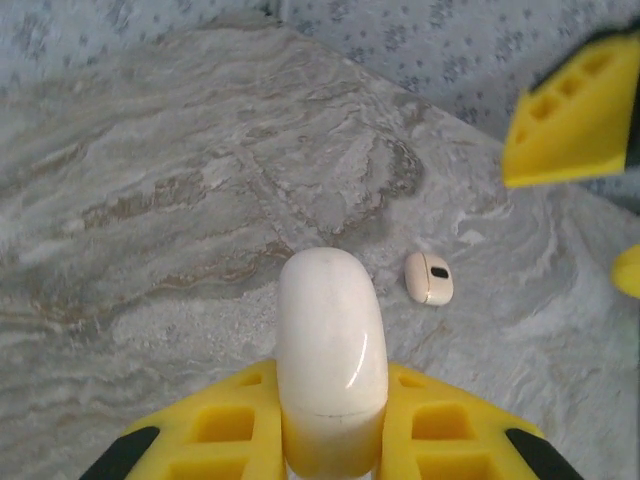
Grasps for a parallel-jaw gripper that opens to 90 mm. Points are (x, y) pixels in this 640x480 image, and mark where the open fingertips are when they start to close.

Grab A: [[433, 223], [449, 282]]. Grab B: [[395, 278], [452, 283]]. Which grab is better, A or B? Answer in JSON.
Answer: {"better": "B", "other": "finger_hits_object"}

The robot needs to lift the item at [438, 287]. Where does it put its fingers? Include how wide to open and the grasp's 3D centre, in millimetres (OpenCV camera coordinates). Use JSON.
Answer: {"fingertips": [[394, 278], [454, 287]], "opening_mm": 64, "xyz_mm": [105, 42, 385]}

